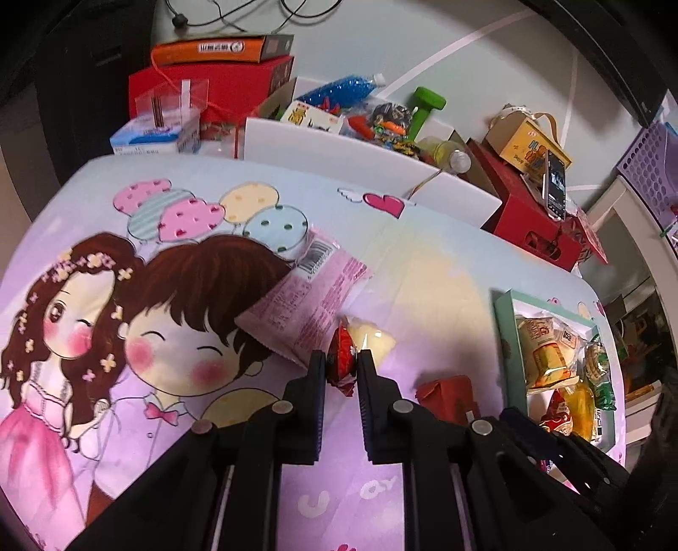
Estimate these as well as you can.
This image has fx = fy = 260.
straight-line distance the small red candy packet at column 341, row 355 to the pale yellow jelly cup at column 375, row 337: 6.3cm
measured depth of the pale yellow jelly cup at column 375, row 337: 17.3cm
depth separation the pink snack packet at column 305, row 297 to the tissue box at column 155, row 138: 9.9cm
